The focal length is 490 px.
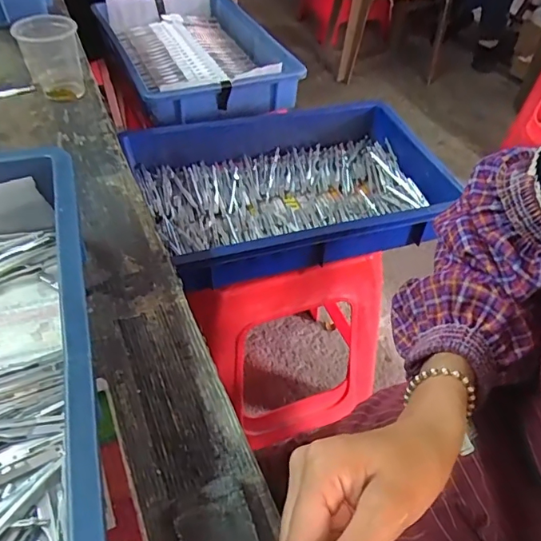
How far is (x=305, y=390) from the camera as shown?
104.5 centimetres

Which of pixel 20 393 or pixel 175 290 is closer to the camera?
pixel 20 393

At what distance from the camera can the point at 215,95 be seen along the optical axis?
0.840 m

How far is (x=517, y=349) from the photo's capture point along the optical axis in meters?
0.326

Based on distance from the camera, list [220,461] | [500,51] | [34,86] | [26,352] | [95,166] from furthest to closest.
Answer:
[500,51], [34,86], [95,166], [26,352], [220,461]

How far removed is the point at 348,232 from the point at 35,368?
38.9cm

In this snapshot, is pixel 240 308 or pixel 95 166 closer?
pixel 95 166

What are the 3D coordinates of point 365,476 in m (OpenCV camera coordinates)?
(0.046, 0.100, 0.229)

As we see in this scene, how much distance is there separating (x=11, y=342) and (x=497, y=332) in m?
0.339

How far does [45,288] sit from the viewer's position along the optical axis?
1.307 feet

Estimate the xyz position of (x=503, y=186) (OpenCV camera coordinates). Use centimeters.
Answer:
(16.9, -6.0, 35.2)

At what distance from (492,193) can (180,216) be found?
1.444ft

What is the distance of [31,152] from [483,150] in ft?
5.442

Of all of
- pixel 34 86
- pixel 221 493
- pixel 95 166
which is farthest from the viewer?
pixel 34 86

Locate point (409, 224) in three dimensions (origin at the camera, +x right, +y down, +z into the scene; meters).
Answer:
(0.180, -0.057, 0.629)

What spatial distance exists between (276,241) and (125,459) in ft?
1.085

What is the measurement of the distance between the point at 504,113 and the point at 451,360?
1764mm

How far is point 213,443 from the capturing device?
32.0 cm

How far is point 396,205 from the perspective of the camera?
0.716m

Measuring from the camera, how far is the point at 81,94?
61.4 cm

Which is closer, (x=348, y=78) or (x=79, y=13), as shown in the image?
(x=79, y=13)

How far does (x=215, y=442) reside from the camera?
32.0 centimetres

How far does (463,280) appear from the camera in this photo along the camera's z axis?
0.329 metres
